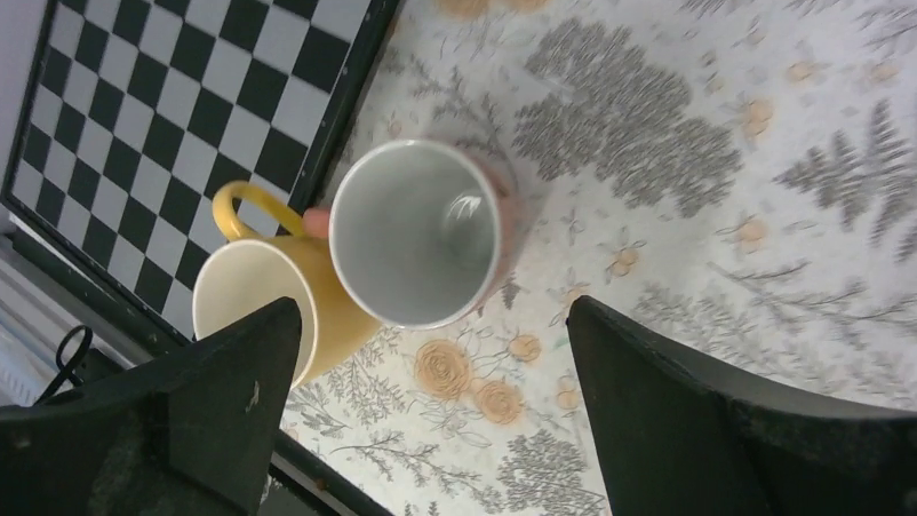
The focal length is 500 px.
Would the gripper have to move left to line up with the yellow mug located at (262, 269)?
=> Yes
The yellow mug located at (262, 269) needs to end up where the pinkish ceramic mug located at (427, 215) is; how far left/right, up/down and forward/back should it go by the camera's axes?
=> Right: 0.085 meters, then up: 0.031 meters, then forward: 0.047 meters
